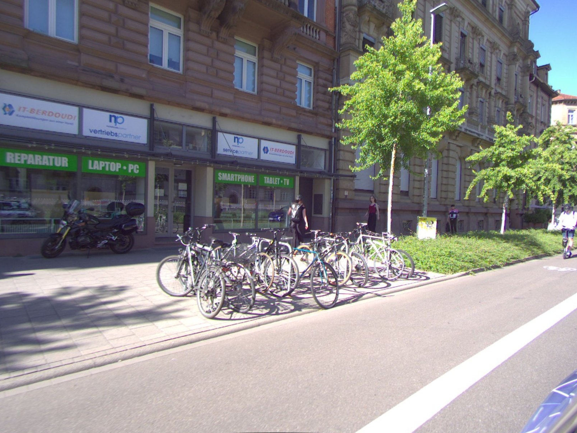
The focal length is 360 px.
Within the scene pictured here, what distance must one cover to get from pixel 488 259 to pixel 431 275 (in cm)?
316

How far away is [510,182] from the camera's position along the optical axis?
17.2m

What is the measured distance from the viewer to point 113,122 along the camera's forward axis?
9582mm

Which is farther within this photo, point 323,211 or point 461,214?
point 461,214

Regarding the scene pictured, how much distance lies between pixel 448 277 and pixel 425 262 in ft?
3.74

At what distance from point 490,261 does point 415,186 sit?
10285 mm

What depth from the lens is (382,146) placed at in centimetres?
1130

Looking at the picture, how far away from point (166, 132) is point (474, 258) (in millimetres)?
9355

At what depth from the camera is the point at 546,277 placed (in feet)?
28.7

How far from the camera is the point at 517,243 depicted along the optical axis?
13148 mm

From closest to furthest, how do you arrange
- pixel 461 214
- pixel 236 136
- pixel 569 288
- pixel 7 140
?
pixel 569 288, pixel 7 140, pixel 236 136, pixel 461 214

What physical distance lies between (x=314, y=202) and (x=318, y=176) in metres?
1.39

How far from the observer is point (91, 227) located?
838 cm

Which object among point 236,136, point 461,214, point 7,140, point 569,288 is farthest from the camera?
point 461,214

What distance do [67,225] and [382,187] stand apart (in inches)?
551

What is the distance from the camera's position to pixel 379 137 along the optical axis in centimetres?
1165

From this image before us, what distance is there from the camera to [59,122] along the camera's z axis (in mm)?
8700

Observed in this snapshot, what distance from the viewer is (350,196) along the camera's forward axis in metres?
16.2

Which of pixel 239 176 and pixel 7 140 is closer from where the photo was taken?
pixel 7 140

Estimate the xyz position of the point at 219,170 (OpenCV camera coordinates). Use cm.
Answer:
(-231, -149, 1188)

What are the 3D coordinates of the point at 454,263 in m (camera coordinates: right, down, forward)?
(4.29, 1.16, 9.40)

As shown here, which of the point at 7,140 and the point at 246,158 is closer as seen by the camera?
the point at 7,140

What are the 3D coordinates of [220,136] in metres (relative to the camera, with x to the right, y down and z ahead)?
(-2.26, -2.54, 11.74)
